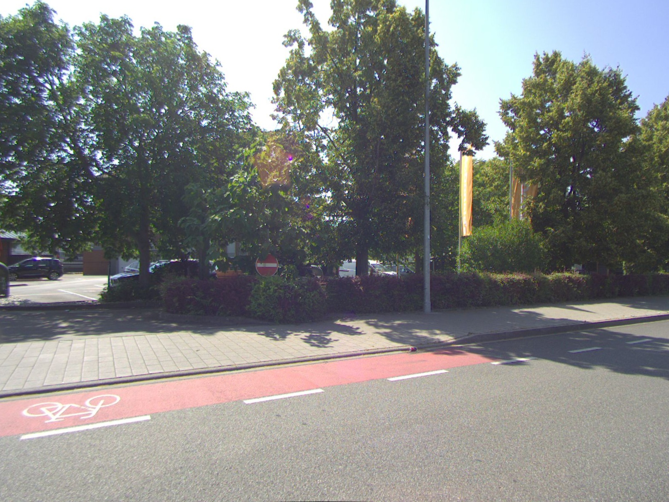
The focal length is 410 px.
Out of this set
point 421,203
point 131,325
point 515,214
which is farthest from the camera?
point 515,214

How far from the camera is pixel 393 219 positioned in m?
11.5

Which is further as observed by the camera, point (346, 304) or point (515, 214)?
point (515, 214)

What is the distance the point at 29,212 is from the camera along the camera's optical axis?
13535 millimetres

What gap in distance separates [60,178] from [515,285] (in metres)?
15.2

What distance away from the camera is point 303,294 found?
9.72m

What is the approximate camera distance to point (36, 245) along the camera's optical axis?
639 inches

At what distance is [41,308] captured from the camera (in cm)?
1247

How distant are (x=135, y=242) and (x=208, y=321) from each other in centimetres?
860

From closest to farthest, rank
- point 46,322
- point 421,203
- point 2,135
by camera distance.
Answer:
point 46,322, point 421,203, point 2,135

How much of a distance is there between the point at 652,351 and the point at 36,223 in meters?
17.0

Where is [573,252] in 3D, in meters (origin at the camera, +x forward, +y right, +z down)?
(19.71, 11.27, 0.08)

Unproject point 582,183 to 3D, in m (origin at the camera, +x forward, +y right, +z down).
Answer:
(19.08, 11.31, -2.96)

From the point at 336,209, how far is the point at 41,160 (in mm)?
9363

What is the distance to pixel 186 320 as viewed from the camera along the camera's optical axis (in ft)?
32.6

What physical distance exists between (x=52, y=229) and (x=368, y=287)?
39.3ft

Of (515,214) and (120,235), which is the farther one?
(515,214)

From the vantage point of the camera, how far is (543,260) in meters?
18.5

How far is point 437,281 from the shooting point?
1217 cm

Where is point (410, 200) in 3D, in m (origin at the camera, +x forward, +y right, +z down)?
(11.69, 2.14, -1.38)

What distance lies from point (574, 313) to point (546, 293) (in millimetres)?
3612

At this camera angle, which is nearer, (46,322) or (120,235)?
(46,322)

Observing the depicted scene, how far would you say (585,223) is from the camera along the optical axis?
18815 millimetres
